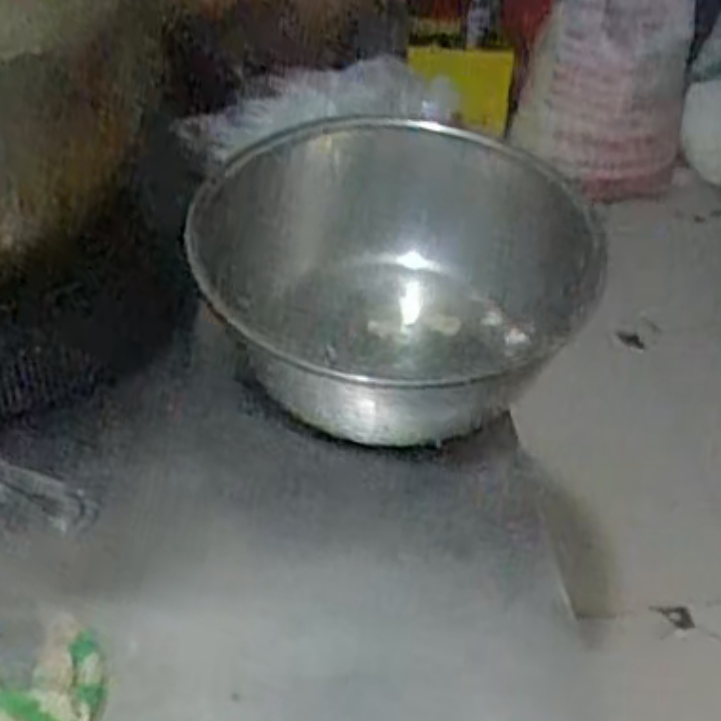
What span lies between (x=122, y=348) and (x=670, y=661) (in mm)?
1175

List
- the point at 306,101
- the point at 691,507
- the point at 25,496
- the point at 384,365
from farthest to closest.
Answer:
the point at 691,507, the point at 306,101, the point at 384,365, the point at 25,496

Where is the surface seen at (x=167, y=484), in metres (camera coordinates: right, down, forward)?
(-0.139, 0.090, 0.807)

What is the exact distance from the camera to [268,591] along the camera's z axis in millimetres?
788

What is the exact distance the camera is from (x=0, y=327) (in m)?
0.791

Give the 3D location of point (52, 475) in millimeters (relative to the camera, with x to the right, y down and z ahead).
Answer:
(-216, 81, 787)

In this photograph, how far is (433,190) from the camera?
3.213 feet

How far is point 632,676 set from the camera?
65.15 inches

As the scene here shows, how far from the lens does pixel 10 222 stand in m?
0.716

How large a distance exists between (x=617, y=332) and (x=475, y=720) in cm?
148.2

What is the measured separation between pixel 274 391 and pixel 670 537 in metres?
1.166

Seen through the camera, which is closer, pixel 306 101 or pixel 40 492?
pixel 40 492

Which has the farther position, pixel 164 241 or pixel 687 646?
pixel 687 646

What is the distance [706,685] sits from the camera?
64.98 inches

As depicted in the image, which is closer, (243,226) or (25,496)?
(25,496)

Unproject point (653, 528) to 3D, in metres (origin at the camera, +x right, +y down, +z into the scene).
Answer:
(0.482, 0.276, 1.808)

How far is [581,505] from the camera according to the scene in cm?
177.1

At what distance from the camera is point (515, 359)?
0.906 metres

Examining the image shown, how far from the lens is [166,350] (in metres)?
0.809

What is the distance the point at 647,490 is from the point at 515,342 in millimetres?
1043

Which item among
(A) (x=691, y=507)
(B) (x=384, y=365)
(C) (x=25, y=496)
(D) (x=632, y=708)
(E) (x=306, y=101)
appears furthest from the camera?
(A) (x=691, y=507)

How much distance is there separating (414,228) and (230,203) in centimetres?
18.1

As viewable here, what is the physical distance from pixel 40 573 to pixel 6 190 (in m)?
0.257
